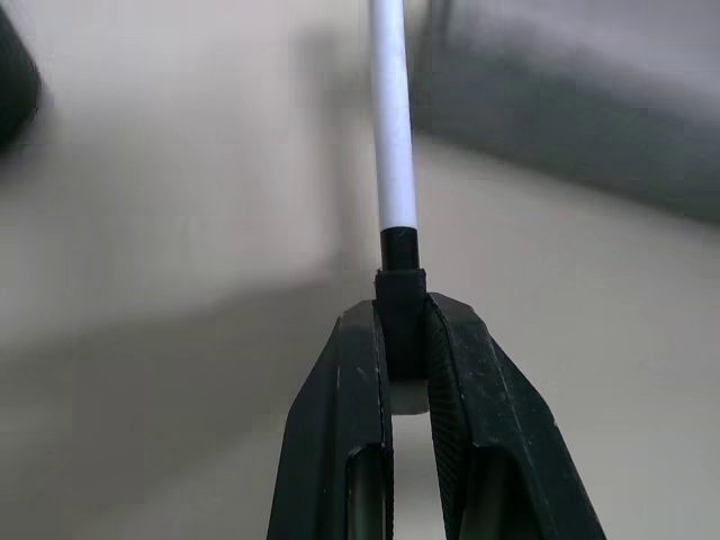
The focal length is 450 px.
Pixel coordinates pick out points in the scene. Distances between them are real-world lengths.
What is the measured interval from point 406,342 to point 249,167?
0.073 m

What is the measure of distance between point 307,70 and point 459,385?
0.117 meters

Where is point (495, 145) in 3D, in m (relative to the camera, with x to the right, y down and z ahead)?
(0.042, -0.039, 0.137)

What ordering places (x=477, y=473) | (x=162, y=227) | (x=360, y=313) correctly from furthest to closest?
(x=162, y=227), (x=360, y=313), (x=477, y=473)

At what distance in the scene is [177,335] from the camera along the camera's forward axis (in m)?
0.109

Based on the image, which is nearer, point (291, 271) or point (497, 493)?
point (497, 493)

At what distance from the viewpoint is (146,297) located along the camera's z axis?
11.2cm

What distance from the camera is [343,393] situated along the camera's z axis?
0.216 ft

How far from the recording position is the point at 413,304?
0.092 metres

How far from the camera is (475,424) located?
2.40 inches

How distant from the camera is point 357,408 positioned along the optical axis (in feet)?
0.209

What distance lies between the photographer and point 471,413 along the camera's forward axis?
0.062 meters

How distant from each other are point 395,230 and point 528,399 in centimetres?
4.7

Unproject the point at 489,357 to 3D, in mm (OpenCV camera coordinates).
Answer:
(21, 14, 71)

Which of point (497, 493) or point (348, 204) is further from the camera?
point (348, 204)

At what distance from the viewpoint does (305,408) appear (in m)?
0.066

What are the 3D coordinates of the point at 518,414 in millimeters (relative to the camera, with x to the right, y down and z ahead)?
(22, 20, 63)

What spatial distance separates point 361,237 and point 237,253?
0.035 meters

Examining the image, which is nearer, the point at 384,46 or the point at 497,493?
the point at 497,493

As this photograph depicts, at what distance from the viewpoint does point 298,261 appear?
122 millimetres

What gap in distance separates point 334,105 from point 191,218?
0.057 meters

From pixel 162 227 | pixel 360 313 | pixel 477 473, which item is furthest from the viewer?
pixel 162 227
